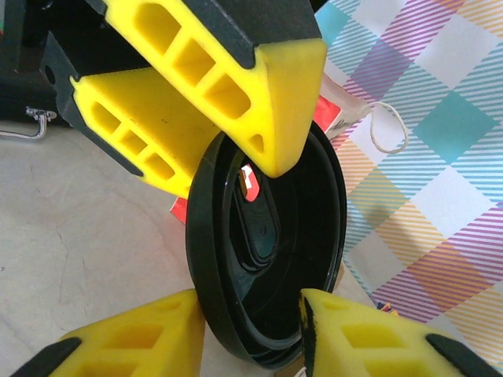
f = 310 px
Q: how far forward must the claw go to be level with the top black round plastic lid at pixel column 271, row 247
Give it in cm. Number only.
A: 3.9
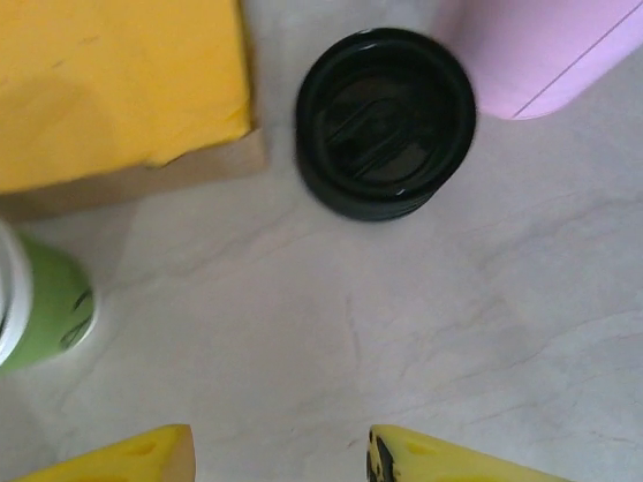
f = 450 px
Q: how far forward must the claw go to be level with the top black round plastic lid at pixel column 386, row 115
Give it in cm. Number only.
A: 19.2
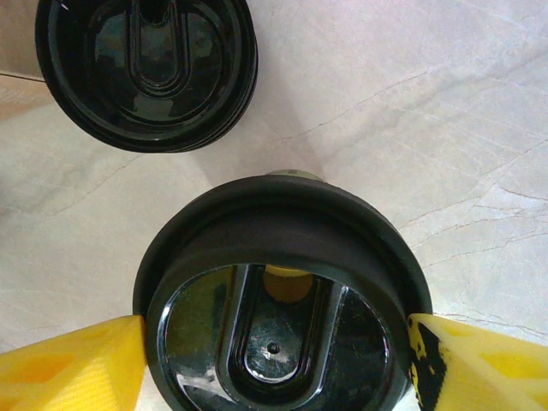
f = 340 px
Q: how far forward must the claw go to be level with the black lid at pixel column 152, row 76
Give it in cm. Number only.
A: 9.9
